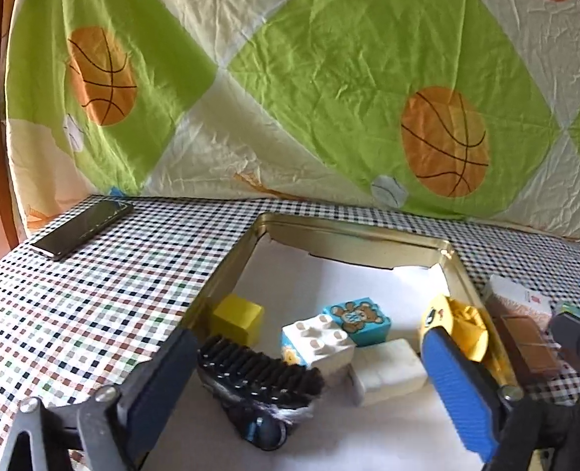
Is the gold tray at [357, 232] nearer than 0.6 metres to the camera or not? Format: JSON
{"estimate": true}

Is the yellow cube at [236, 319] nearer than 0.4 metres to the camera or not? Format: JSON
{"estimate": true}

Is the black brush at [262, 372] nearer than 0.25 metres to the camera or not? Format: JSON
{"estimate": true}

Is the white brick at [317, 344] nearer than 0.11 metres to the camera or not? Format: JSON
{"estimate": false}

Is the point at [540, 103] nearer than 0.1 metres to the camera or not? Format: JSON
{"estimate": false}

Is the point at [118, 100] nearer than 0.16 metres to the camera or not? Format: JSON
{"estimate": false}

